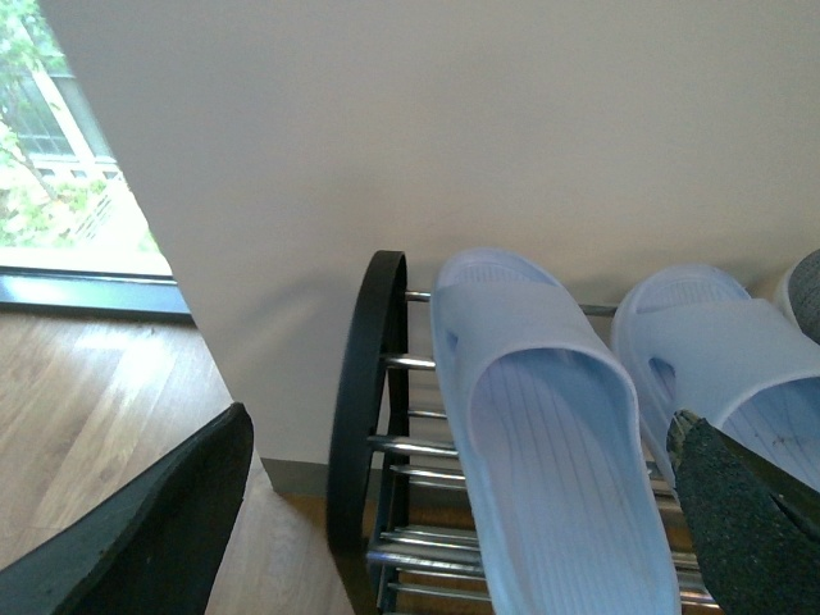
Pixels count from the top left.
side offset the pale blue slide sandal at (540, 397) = Right 6.4 cm.
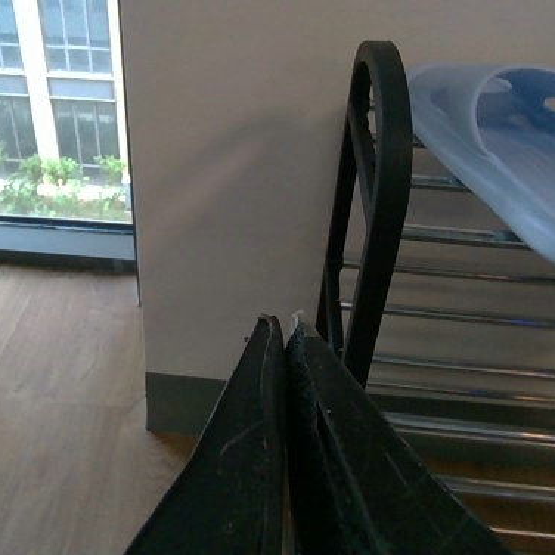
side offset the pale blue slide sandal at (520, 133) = Right 17.8 cm.
